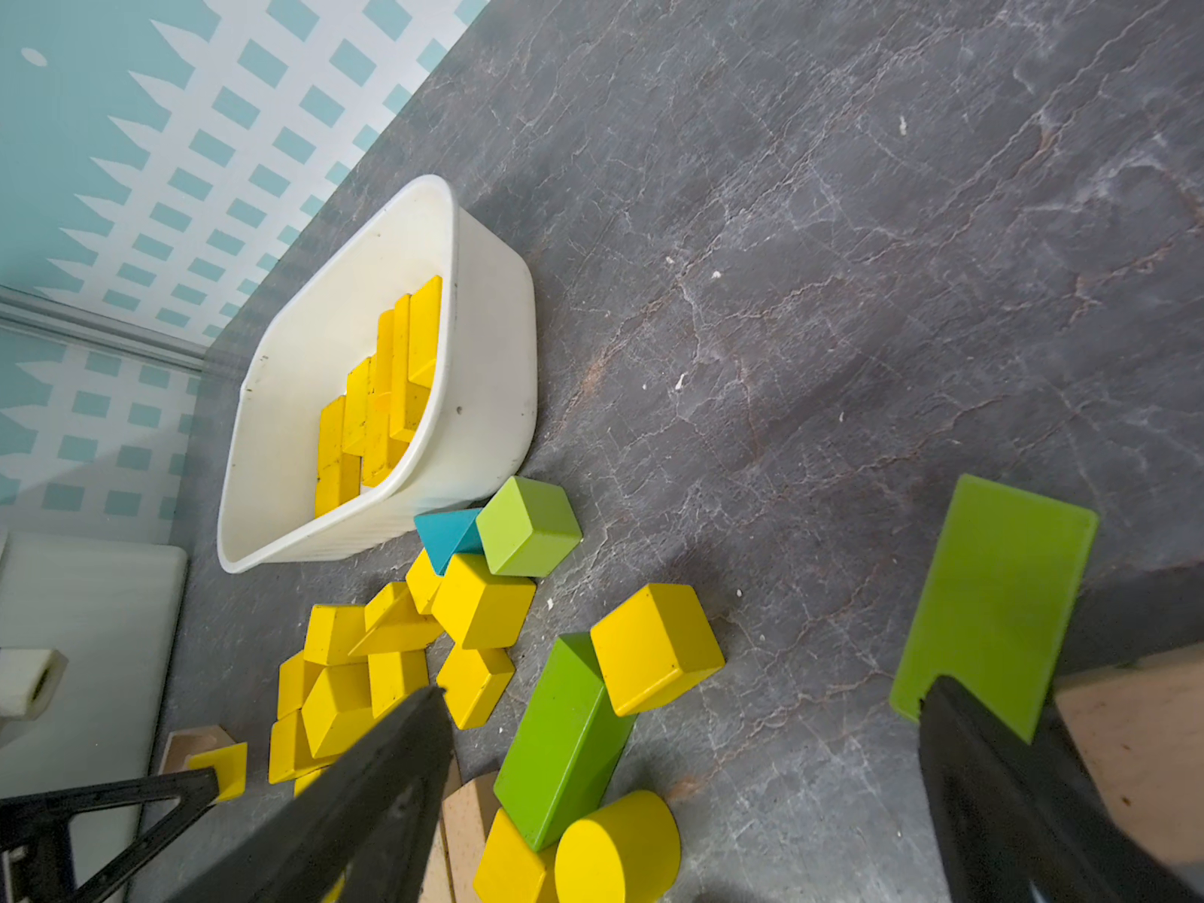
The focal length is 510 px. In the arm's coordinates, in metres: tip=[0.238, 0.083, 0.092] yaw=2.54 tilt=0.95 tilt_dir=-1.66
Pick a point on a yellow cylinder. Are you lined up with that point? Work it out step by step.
Yellow cylinder: pixel (621, 849)
Going straight down, the gripper lands at: (829, 684)
Offset right in the picture ≈ -0.061 m
Offset up in the picture ≈ -0.045 m
Picture right, in the arm's axes = (cos(yaw), sin(yaw)) = (cos(2.54), sin(2.54)) = (-0.824, 0.566)
Picture up, in the arm's axes = (-sin(yaw), cos(yaw)) = (-0.566, -0.824)
Move = offset right * picture right + offset up * picture up = -0.061 * (-0.824, 0.566) + (-0.045) * (-0.566, -0.824) = (0.076, 0.003) m
Target = tip + move = (0.238, 0.083) + (0.076, 0.003) = (0.314, 0.086) m
Length of the move = sqrt(0.076^2 + 0.003^2) = 0.076 m
Lined up (within 0.02 m)? 0.076 >= 0.02, so no
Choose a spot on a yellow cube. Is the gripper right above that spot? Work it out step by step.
Yellow cube: pixel (655, 646)
Going straight down, the gripper lands at: (829, 684)
Offset right in the picture ≈ -0.046 m
Offset up in the picture ≈ 0.011 m
Picture right, in the arm's axes = (cos(yaw), sin(yaw)) = (cos(2.54), sin(2.54)) = (-0.824, 0.566)
Picture up, in the arm's axes = (-sin(yaw), cos(yaw)) = (-0.566, -0.824)
Move = offset right * picture right + offset up * picture up = -0.046 * (-0.824, 0.566) + 0.011 * (-0.566, -0.824) = (0.032, -0.035) m
Target = tip + move = (0.238, 0.083) + (0.032, -0.035) = (0.270, 0.048) m
Length of the move = sqrt(0.032^2 + (-0.035)^2) = 0.047 m
Lined up (within 0.02 m)? 0.047 >= 0.02, so no
